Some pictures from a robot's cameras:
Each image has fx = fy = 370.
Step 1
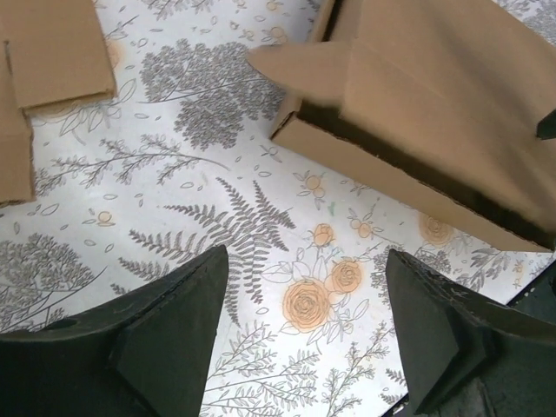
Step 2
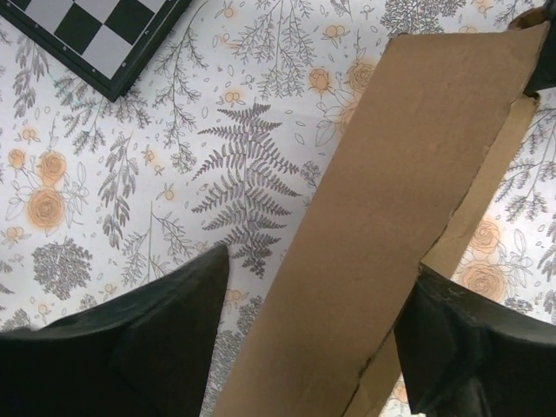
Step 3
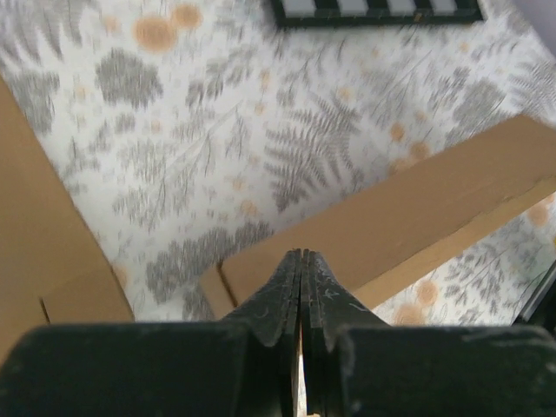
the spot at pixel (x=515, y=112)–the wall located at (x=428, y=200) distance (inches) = 16.1
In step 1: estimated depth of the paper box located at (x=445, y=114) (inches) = 8.0
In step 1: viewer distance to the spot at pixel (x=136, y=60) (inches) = 11.2
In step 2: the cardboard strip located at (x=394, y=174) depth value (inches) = 5.0
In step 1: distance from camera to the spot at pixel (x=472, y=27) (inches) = 10.0
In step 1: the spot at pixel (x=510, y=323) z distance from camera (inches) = 2.9
